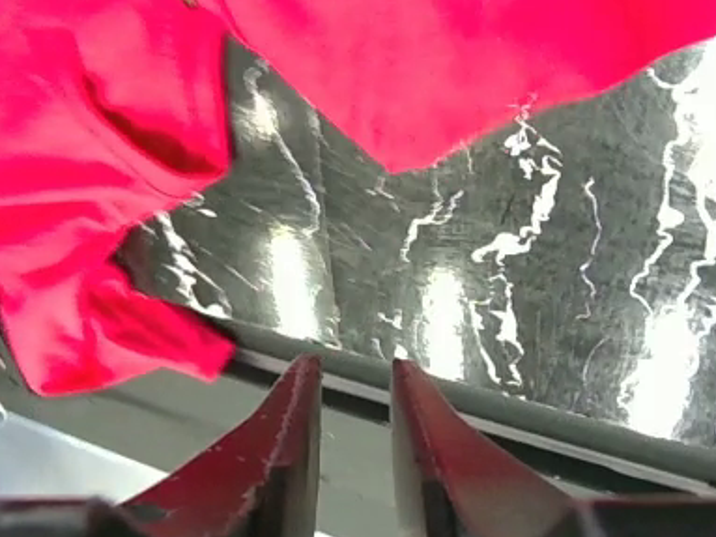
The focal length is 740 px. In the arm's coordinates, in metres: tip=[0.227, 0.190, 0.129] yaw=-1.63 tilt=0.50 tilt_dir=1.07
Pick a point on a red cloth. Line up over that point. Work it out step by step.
Red cloth: pixel (8, 73)
Going straight down, the gripper lands at: (524, 125)
Error right in the picture ≈ -0.202 m
Error up in the picture ≈ -0.006 m (measured in the arm's xy plane; from this camera angle, the point appears above the landing spot)
Picture right, in the arm's axes = (cos(yaw), sin(yaw)) = (cos(-1.63), sin(-1.63)) = (-0.059, -0.998)
Picture up, in the arm's axes = (-sin(yaw), cos(yaw)) = (0.998, -0.059)
Move = error right × picture right + error up × picture up = -0.202 × (-0.059, -0.998) + (-0.006) × (0.998, -0.059) = (0.006, 0.202) m
Target = tip + move = (0.227, 0.190) + (0.006, 0.202) = (0.233, 0.392) m
Distance to move = √(0.006² + 0.202²) = 0.202 m
Lined up already (within 0.02 m)? 0.202 ≥ 0.02, so no
